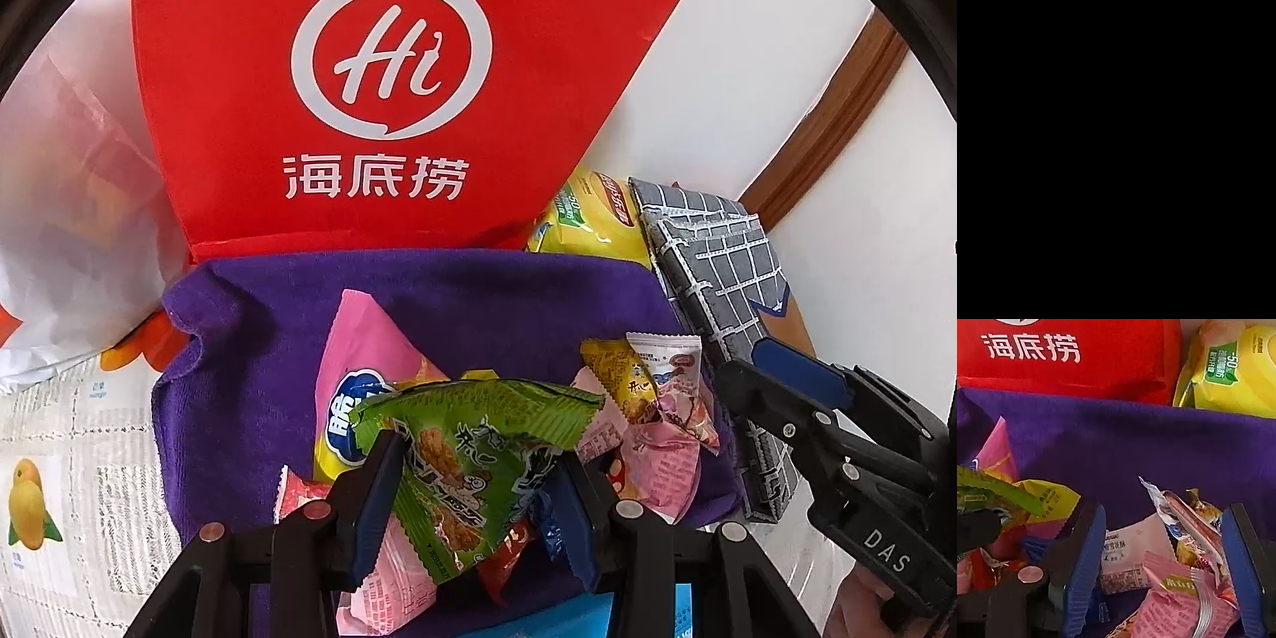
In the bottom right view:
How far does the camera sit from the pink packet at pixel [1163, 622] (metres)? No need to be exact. 0.16 metres.
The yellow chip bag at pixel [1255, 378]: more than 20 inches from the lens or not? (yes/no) No.
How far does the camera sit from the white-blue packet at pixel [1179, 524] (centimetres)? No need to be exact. 16 centimetres.
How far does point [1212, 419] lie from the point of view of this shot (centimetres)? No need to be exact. 25 centimetres.
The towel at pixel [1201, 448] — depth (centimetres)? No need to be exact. 26 centimetres.
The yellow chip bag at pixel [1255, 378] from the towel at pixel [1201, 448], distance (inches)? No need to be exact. 3 inches.
